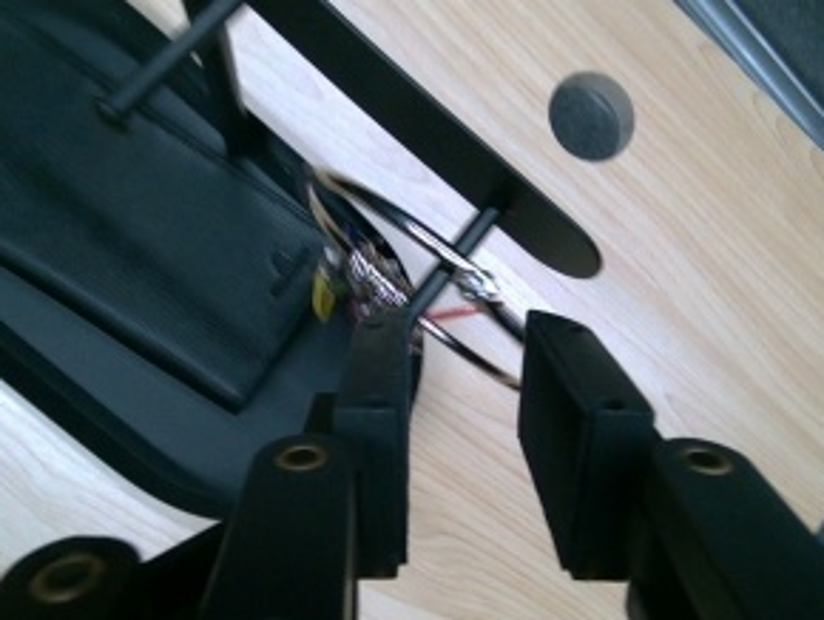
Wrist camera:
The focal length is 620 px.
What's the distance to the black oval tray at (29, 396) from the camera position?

Looks like 11.0 inches.

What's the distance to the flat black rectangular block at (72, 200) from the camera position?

Looks like 11.3 inches.

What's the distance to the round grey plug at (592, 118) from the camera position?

Looks like 13.1 inches.

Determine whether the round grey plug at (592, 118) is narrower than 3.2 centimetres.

No

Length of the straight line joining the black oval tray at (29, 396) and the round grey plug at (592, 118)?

That's roughly 12.3 inches.

